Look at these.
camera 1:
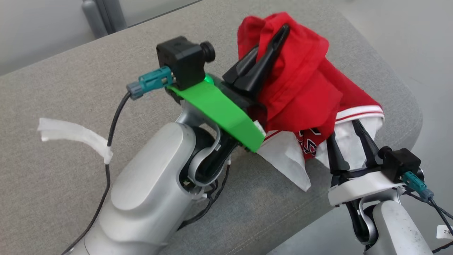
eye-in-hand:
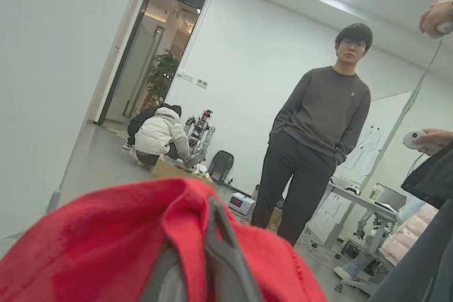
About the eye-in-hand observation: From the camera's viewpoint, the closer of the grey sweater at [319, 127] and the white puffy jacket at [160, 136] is the grey sweater.
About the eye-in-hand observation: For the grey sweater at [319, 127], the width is 1.7 feet.
